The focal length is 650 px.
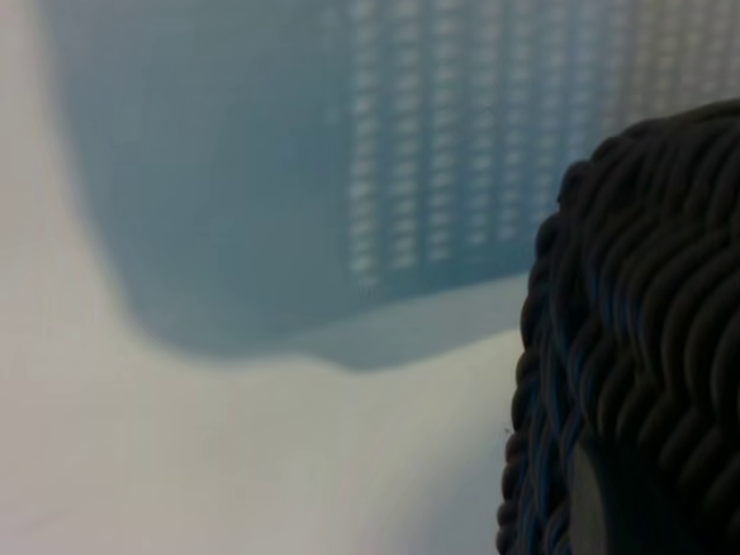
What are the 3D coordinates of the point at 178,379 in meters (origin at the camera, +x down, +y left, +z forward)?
(0.033, 0.061, 0.211)

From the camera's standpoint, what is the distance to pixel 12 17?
0.147 m

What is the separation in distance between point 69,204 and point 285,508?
14.8 centimetres

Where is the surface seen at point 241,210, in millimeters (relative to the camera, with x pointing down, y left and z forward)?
(-20, 38, 193)

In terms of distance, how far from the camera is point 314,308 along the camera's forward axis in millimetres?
221

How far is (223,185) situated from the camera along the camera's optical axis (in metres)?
0.186

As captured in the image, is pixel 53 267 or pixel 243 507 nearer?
pixel 53 267

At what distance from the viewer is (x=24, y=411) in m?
0.194

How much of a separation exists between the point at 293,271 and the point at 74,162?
0.072 meters

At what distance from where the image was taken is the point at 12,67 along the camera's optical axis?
0.497 feet

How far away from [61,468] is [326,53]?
0.151 meters

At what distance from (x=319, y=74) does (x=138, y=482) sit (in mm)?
147

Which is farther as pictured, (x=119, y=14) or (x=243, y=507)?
(x=243, y=507)

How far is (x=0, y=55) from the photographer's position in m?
0.149

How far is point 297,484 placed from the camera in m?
0.257

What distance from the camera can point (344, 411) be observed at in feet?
0.815

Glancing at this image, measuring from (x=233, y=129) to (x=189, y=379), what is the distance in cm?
8.3

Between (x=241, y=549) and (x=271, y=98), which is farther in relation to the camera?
(x=241, y=549)

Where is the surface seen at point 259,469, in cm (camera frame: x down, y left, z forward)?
(7.1, 4.1, 24.5)

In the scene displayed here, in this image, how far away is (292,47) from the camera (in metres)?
0.176

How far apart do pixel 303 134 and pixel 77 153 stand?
60 mm
